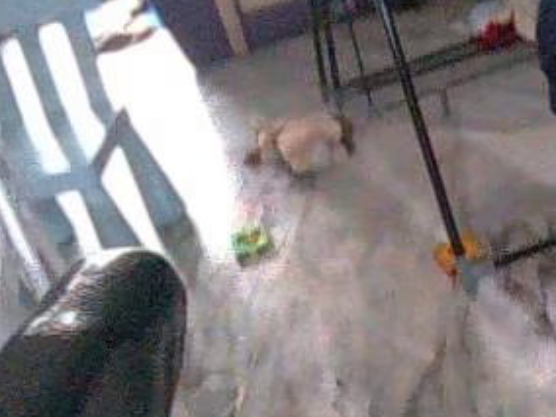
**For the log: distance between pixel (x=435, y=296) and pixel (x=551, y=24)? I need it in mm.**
About 608 mm, straight-line.

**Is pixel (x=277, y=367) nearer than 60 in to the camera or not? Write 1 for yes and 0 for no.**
1

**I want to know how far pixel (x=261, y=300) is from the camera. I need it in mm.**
The camera is 1308 mm from pixel (x=261, y=300).

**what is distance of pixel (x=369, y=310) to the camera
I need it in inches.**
That's 47.9 in.

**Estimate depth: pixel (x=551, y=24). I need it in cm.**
About 66.9 cm from the camera.

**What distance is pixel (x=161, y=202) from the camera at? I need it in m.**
1.531 m or so.

